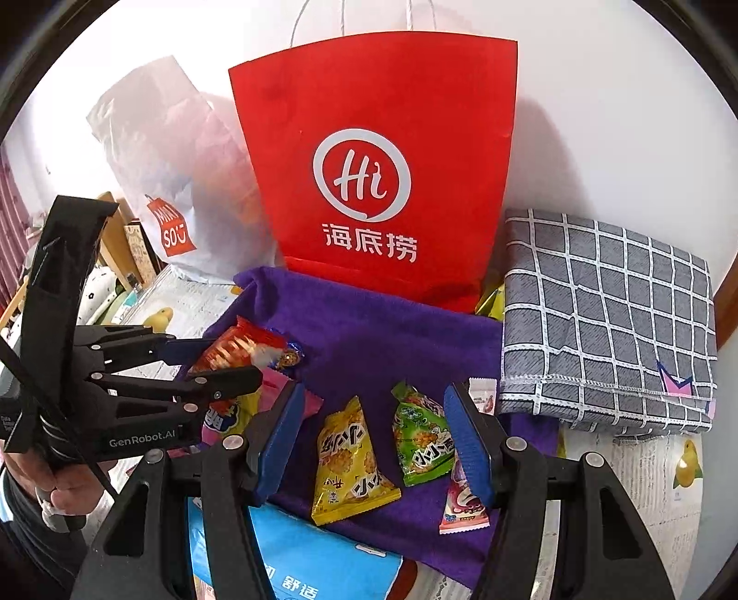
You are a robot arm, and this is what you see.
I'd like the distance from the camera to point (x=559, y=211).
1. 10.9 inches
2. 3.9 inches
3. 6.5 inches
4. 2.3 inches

1. 10.9 inches

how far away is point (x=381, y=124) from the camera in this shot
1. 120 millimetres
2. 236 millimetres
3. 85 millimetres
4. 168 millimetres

4. 168 millimetres

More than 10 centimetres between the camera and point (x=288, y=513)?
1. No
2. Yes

2. Yes

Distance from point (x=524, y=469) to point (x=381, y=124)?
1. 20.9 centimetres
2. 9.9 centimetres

1. 20.9 centimetres

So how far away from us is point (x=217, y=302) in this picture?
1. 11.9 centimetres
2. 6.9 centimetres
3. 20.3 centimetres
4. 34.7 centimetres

4. 34.7 centimetres

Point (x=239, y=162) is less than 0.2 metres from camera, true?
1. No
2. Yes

1. No

